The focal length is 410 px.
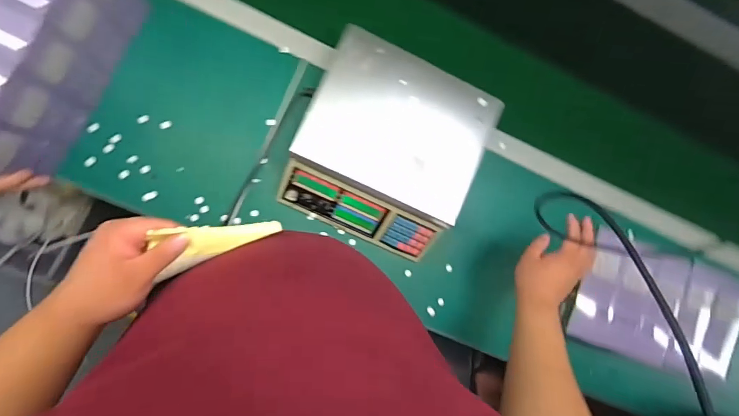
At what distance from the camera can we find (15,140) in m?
0.523

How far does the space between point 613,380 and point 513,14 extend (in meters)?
0.798

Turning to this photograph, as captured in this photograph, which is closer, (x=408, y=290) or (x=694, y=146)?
(x=408, y=290)

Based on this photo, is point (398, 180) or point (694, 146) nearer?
point (398, 180)

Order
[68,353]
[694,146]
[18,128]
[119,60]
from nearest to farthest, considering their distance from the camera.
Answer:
[68,353] < [18,128] < [119,60] < [694,146]

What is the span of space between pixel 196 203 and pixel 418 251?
377 mm

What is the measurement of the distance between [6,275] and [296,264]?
754mm

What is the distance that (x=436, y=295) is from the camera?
744 mm

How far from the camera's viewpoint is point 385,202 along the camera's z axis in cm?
65.7

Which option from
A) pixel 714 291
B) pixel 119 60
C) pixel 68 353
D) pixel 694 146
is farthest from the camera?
pixel 694 146

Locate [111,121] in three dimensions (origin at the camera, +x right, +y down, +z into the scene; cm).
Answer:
(-41.2, -13.8, 66.3)

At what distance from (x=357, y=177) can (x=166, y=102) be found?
13.49 inches

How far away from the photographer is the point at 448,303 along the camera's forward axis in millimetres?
750

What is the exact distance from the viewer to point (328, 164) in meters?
0.634

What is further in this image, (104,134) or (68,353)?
(104,134)

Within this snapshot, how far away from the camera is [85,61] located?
0.598m

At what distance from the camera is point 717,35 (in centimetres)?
123.2

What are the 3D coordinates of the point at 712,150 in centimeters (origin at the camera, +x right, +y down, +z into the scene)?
(97.6, -16.4, 118.0)

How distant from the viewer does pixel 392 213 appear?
26.50 inches

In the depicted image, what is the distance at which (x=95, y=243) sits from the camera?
37.9cm

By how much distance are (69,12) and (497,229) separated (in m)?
0.740

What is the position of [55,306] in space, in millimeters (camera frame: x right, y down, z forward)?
(-277, 86, 366)

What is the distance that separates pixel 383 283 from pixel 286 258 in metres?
0.120
